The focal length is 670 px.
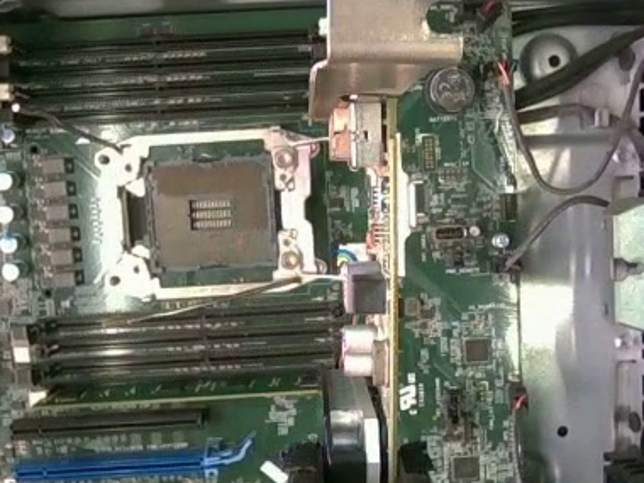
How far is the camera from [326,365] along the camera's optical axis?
314mm

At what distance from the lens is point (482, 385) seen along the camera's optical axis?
1.049 feet

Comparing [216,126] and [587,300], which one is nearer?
[216,126]

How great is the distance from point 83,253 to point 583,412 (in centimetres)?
26.0

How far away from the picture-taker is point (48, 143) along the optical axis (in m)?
0.31

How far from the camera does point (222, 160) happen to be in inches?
12.22

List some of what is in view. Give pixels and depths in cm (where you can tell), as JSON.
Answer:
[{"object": "CPU socket", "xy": [209, 209], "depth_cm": 31.1}, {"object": "gpu", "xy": [380, 346]}]

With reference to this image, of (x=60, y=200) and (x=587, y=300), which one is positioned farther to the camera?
(x=587, y=300)

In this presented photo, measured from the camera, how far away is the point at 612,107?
332 millimetres

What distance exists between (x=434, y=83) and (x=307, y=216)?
84 millimetres

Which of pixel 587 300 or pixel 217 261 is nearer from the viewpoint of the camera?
pixel 217 261

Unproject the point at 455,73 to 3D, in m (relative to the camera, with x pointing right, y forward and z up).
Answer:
(0.061, 0.307, 0.077)

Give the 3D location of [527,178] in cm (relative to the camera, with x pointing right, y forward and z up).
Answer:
(9.8, 31.7, 3.0)

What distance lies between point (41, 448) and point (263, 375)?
0.11 meters

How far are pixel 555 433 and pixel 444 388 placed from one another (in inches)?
2.70

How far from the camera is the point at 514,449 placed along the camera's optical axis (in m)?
0.31

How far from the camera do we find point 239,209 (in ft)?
1.02

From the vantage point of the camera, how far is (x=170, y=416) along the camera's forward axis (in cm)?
31.4
